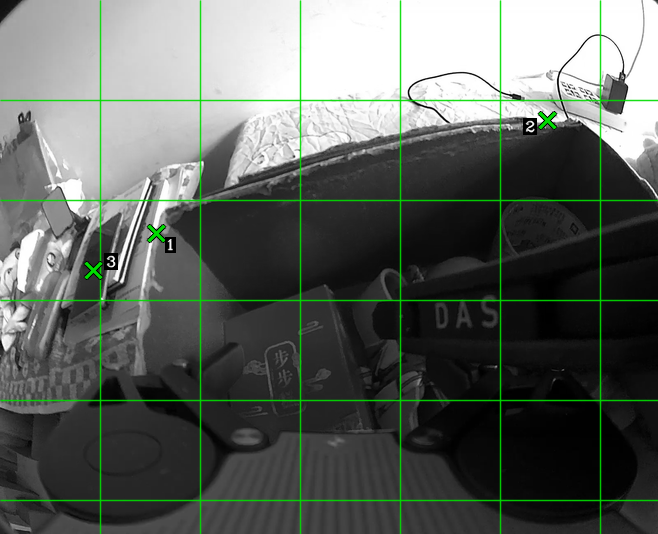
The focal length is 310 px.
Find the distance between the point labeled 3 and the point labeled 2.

71.0 centimeters

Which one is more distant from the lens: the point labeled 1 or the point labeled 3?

The point labeled 3

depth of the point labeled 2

36.7 centimeters

